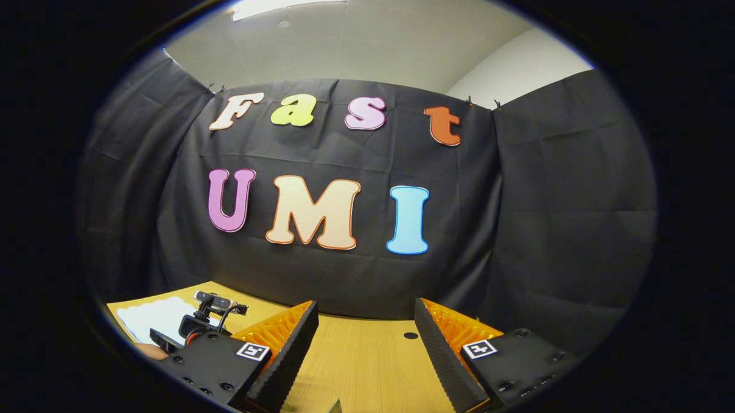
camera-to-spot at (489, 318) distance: 67 cm
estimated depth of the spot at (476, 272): 80 cm
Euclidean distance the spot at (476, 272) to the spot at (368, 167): 76 cm
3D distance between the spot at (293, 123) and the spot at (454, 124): 83 cm
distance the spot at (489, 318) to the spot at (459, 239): 51 cm
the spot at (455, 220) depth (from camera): 79 cm
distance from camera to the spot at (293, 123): 82 cm
